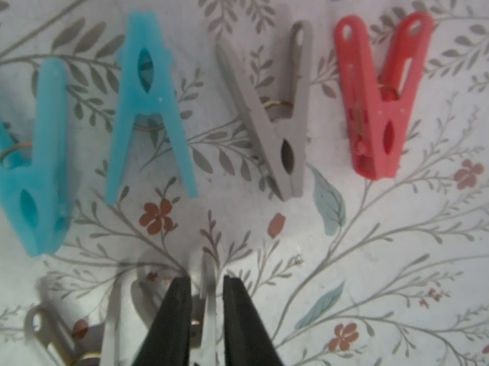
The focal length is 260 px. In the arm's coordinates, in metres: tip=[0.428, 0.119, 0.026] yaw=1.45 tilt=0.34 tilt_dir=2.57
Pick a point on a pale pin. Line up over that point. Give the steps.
Pale pin: pixel (208, 304)
Where the gripper would land: (203, 273)
Error right in the picture ≈ 0.001 m
Error up in the picture ≈ -0.009 m
Picture right, in the arm's axes = (cos(yaw), sin(yaw)) = (cos(1.45), sin(1.45)) = (0.121, 0.993)
Picture up, in the arm's axes = (-sin(yaw), cos(yaw)) = (-0.993, 0.121)
Move = error right * picture right + error up * picture up = 0.001 * (0.121, 0.993) + (-0.009) * (-0.993, 0.121) = (0.009, 0.000) m
Goal = tip + move = (0.428, 0.119) + (0.009, 0.000) = (0.437, 0.119) m
Distance to move = sqrt(0.009^2 + 0.000^2) = 0.009 m
Lined up to begin with (within 0.02 m)? 0.009 < 0.02, so yes
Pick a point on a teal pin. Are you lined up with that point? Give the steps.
Teal pin: pixel (25, 160)
Where the gripper would land: (203, 273)
Error right in the picture ≈ -0.058 m
Error up in the picture ≈ 0.047 m
Picture right, in the arm's axes = (cos(yaw), sin(yaw)) = (cos(1.45), sin(1.45)) = (0.121, 0.993)
Picture up, in the arm's axes = (-sin(yaw), cos(yaw)) = (-0.993, 0.121)
Move = error right * picture right + error up * picture up = -0.058 * (0.121, 0.993) + 0.047 * (-0.993, 0.121) = (-0.054, -0.052) m
Goal = tip + move = (0.428, 0.119) + (-0.054, -0.052) = (0.374, 0.067) m
Distance to move = sqrt((-0.054)^2 + (-0.052)^2) = 0.075 m
Lined up (within 0.02 m)? 0.075 >= 0.02, so no
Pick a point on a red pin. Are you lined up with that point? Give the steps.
Red pin: pixel (381, 98)
Where the gripper would land: (203, 273)
Error right in the picture ≈ 0.064 m
Error up in the picture ≈ 0.066 m
Picture right, in the arm's axes = (cos(yaw), sin(yaw)) = (cos(1.45), sin(1.45)) = (0.121, 0.993)
Picture up, in the arm's axes = (-sin(yaw), cos(yaw)) = (-0.993, 0.121)
Move = error right * picture right + error up * picture up = 0.064 * (0.121, 0.993) + 0.066 * (-0.993, 0.121) = (-0.058, 0.072) m
Goal = tip + move = (0.428, 0.119) + (-0.058, 0.072) = (0.370, 0.191) m
Distance to move = sqrt((-0.058)^2 + 0.072^2) = 0.092 m
Lined up (within 0.02 m)? 0.092 >= 0.02, so no
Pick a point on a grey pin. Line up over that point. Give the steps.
Grey pin: pixel (283, 135)
Where the gripper would land: (203, 273)
Error right in the picture ≈ 0.025 m
Error up in the picture ≈ 0.054 m
Picture right, in the arm's axes = (cos(yaw), sin(yaw)) = (cos(1.45), sin(1.45)) = (0.121, 0.993)
Picture up, in the arm's axes = (-sin(yaw), cos(yaw)) = (-0.993, 0.121)
Move = error right * picture right + error up * picture up = 0.025 * (0.121, 0.993) + 0.054 * (-0.993, 0.121) = (-0.051, 0.031) m
Goal = tip + move = (0.428, 0.119) + (-0.051, 0.031) = (0.377, 0.150) m
Distance to move = sqrt((-0.051)^2 + 0.031^2) = 0.060 m
Lined up to begin with (within 0.02 m)? 0.060 >= 0.02, so no
